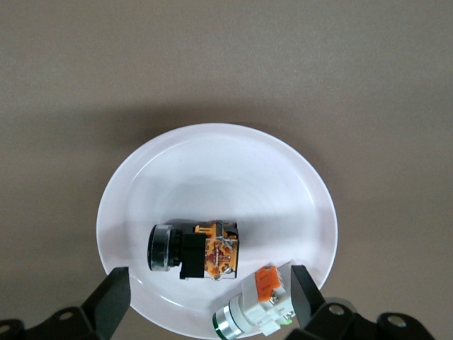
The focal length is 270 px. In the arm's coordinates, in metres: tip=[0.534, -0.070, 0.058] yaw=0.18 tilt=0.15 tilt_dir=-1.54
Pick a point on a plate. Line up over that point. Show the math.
Plate: at (202, 171)
Where the gripper would land: (213, 239)
Error right in the image ≈ -0.009 m
Error up in the image ≈ 0.045 m
Image right, in the arm's axes = (cos(yaw), sin(yaw)) = (cos(0.18), sin(0.18)) = (0.984, 0.179)
Image up, in the arm's axes = (-sin(yaw), cos(yaw)) = (-0.179, 0.984)
Move = error right × image right + error up × image up = -0.009 × (0.984, 0.179) + 0.045 × (-0.179, 0.984) = (-0.017, 0.043) m
New position = tip + move = (0.534, -0.070) + (-0.017, 0.043) = (0.517, -0.027) m
Length of the move = √((-0.017)² + 0.043²) = 0.046 m
Lined up already (within 0.02 m)? 0.046 ≥ 0.02, so no
